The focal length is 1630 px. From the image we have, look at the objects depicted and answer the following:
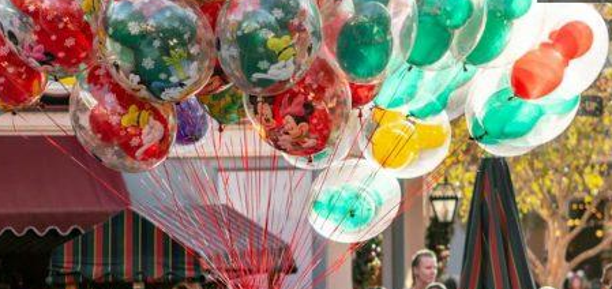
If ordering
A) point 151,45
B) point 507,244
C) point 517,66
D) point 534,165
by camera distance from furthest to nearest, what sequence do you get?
point 534,165 → point 507,244 → point 517,66 → point 151,45

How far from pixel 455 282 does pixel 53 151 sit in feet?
18.7

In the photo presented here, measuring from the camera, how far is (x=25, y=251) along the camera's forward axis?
14.4m

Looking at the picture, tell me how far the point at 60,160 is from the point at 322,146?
21.9 ft

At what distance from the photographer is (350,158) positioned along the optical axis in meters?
9.46

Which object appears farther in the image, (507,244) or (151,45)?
(507,244)

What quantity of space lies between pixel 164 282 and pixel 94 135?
5706 millimetres

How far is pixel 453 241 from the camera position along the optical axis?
101 feet

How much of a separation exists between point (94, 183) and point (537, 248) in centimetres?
2232

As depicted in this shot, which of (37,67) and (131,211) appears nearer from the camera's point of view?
(37,67)

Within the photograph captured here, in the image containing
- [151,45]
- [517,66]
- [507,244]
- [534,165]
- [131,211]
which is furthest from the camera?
[534,165]

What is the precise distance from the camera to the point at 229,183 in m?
14.3

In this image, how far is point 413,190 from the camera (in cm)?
1590

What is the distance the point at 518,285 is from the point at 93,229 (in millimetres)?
3613

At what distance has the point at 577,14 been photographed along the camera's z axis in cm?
831

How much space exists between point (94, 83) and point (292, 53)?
1.09 meters

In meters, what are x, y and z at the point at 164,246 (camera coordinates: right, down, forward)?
(-1.11, 0.79, 12.68)

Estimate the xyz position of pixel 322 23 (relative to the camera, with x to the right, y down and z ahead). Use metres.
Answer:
(0.07, -0.53, 7.14)

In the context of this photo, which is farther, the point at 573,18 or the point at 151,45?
the point at 573,18

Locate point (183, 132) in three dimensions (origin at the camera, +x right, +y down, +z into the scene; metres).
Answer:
(-0.64, -0.06, 8.53)

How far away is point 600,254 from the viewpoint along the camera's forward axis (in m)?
33.3

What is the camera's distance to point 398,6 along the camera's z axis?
7249mm

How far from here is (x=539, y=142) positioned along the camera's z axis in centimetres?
849
